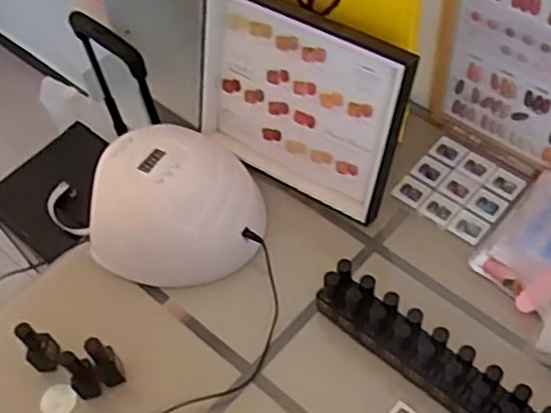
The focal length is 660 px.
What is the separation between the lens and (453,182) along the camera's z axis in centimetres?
84.5

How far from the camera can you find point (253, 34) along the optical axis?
2.653ft

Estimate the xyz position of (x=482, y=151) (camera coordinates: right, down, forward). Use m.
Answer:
(0.274, -0.073, 0.864)

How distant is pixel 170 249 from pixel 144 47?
447mm

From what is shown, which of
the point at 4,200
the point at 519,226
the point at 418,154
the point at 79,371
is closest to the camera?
the point at 79,371

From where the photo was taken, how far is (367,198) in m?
0.796

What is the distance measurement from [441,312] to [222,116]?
0.386 metres

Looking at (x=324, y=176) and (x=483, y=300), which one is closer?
(x=483, y=300)

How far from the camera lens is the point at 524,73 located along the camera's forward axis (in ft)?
2.509

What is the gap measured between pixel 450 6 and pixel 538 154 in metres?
0.219

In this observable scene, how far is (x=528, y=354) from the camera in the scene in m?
0.696

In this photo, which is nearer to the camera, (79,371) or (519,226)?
(79,371)

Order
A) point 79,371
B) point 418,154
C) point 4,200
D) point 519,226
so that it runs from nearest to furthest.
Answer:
point 79,371, point 519,226, point 418,154, point 4,200

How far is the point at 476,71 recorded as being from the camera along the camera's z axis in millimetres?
825

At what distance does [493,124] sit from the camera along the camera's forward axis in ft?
2.831

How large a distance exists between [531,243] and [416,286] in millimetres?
148

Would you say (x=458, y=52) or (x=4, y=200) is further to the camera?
(x=4, y=200)

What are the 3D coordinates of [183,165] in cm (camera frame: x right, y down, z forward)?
(-10.7, -4.7, 77.9)

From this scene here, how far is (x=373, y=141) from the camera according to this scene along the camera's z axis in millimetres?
764

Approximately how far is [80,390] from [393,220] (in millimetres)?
424

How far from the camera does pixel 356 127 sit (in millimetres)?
776

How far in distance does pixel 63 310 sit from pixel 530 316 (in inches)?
22.18

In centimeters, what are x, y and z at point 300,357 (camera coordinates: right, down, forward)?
(2.9, 17.5, 75.0)
